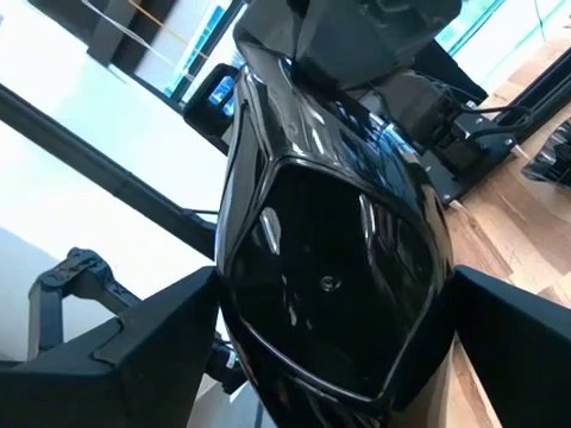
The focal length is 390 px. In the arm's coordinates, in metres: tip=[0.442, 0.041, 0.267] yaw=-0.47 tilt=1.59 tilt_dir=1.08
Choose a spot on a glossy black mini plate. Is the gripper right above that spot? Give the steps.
Glossy black mini plate: pixel (326, 238)
Going straight down, the gripper lands at: (340, 279)
Gap right in the picture ~ 0.012 m, after correcting for the viewing angle (in raw pixels, the point is left of the landing spot)
Gap up in the picture ~ -0.015 m, after correcting for the viewing angle (in raw pixels, the point is above the landing spot)
Picture right, in the arm's axes = (cos(yaw), sin(yaw)) = (cos(-0.47), sin(-0.47)) = (0.892, -0.453)
Picture up, in the arm's axes = (-sin(yaw), cos(yaw)) = (0.453, 0.892)
Move = gap right * picture right + gap up * picture up = 0.012 * (0.892, -0.453) + (-0.015) * (0.453, 0.892) = (0.004, -0.019) m
New position = tip + move = (0.442, 0.041) + (0.004, -0.019) = (0.446, 0.022) m
Distance to move = sqrt(0.004**2 + (-0.019)**2) = 0.019 m
Lined up (within 0.02 m)? 0.019 < 0.02, so yes
